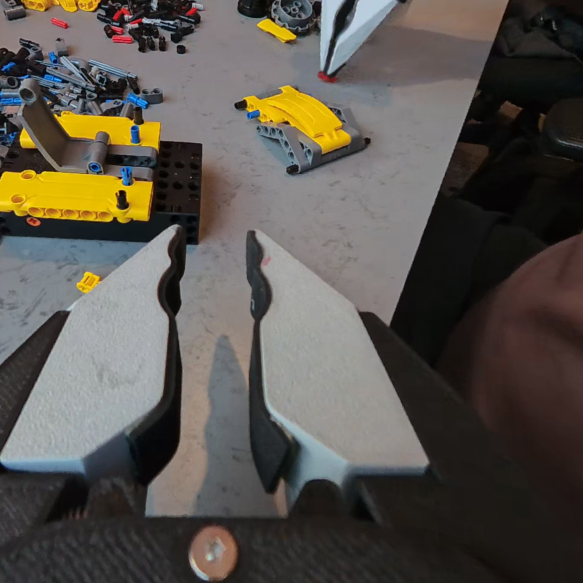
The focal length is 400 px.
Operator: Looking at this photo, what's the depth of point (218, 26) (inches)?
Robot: approximately 13.7 inches
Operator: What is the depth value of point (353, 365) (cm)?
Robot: approximately 8.5 centimetres
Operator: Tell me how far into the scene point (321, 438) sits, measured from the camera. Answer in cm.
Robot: approximately 7.1 centimetres
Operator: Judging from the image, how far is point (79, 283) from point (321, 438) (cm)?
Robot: approximately 15.5 centimetres
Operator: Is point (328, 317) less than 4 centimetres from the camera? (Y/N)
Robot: N
